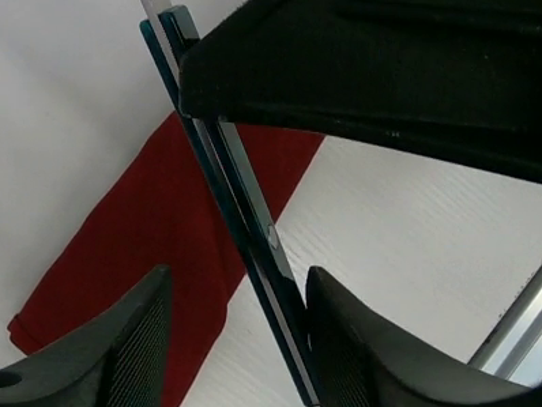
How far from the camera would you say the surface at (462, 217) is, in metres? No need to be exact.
0.35 metres
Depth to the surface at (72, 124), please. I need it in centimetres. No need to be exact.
31 centimetres
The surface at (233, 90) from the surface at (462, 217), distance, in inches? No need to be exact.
11 inches
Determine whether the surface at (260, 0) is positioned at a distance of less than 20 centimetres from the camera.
Yes
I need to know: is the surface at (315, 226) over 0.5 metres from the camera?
No
